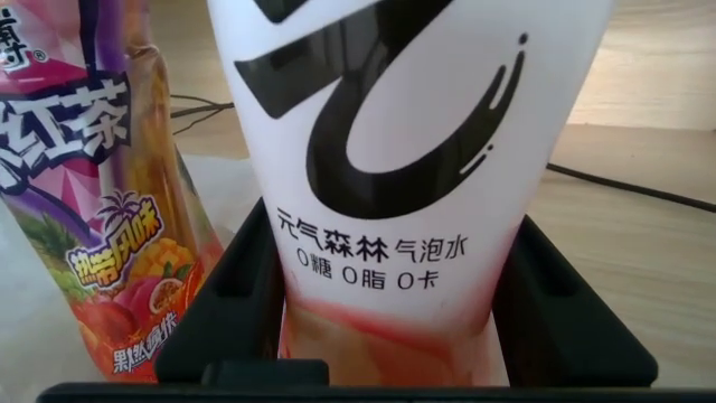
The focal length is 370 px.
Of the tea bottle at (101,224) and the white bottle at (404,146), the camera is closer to the white bottle.
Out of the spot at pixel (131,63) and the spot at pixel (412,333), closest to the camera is the spot at pixel (412,333).
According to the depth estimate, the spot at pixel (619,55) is 0.333 m from the camera.
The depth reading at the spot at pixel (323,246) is 0.072 m.
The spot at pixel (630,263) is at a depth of 0.202 m.
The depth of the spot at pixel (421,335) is 0.082 m.
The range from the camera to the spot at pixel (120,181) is 0.115 m.
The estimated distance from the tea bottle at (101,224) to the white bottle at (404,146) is 0.106 m.
